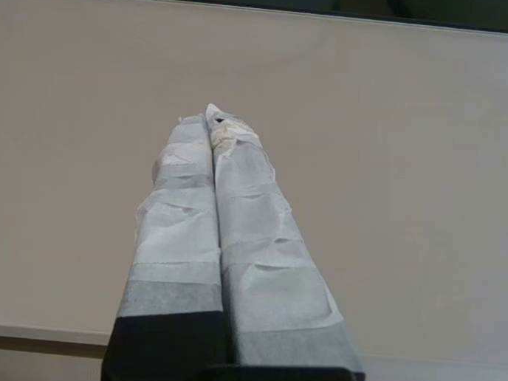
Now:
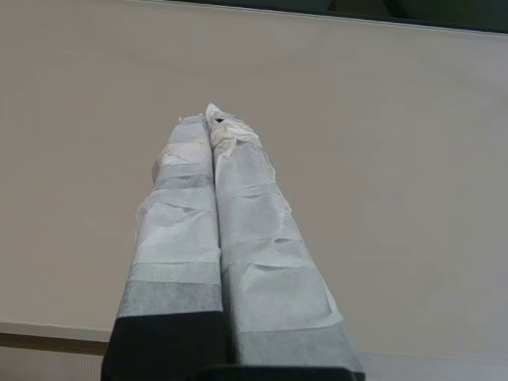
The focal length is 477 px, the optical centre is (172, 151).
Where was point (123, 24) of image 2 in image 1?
[125, 24]
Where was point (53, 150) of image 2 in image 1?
[54, 150]
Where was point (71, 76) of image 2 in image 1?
[72, 76]
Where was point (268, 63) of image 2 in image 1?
[270, 63]
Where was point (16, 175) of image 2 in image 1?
[17, 176]
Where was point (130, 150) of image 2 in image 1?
[132, 151]
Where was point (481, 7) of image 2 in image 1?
[485, 7]
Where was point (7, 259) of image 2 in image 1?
[8, 261]
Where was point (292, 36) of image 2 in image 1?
[295, 36]
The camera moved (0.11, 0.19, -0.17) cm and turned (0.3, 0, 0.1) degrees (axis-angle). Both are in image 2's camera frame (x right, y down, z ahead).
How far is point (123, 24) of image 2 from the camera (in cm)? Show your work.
Same point in image 1: (125, 24)
Lens distortion: small
Without the rotation = (125, 24) rotated by (-0.3, 0, -0.1) degrees = (125, 27)
Parallax in y = 27 - 24 = 3 px, too small to triangulate
Depth by eye: about 34.8 cm
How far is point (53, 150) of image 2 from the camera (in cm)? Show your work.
Same point in image 1: (54, 150)
Lens distortion: small
Without the rotation = (54, 150) rotated by (-0.3, 0, -0.1) degrees = (54, 153)
Parallax in y = 153 - 150 = 3 px, too small to triangulate
Depth by eye: about 27.8 cm
